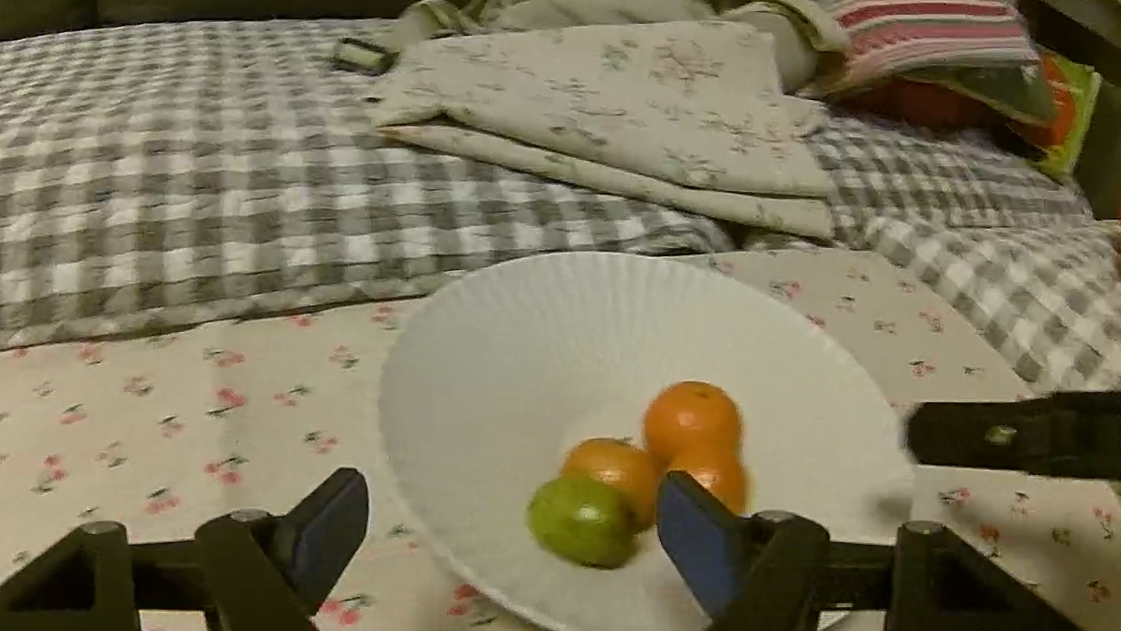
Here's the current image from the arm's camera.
So if the oval green fruit at pixel (579,518) were to go to where the striped knitted pillow at pixel (922,16) is, what's that move in the camera's left/right, up/down and forward/back? Round it.
Answer:
right by 14 inches / up by 14 inches / forward by 12 inches
With respect to the camera, is the striped knitted pillow at pixel (922,16) moved farther or closer when it's brought to the white plate at pixel (533,356)?
Answer:
closer
The gripper's maximum opening is 0.9 inches. Is the oval green fruit at pixel (579,518) narrow enough to go between the fingers?
Answer:
nope
Does the striped knitted pillow at pixel (922,16) appear to the left or to the right of the white plate at pixel (533,356) in the frame?
Answer:
right
To get the oval green fruit at pixel (579,518) onto the white plate at pixel (533,356), is the required image direction down or up?
Answer:
up
